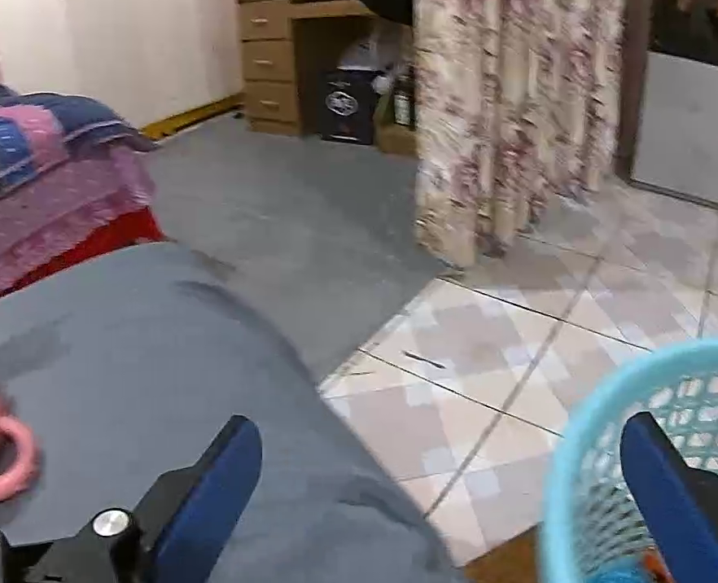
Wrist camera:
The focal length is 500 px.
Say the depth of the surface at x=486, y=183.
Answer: 41.6 inches
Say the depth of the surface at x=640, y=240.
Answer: 49.7 inches
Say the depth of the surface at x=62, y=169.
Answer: 38.5 inches
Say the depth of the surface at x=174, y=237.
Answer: 60.8 inches
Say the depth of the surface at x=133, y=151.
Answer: 42.8 inches
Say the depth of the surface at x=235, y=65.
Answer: 108.2 inches
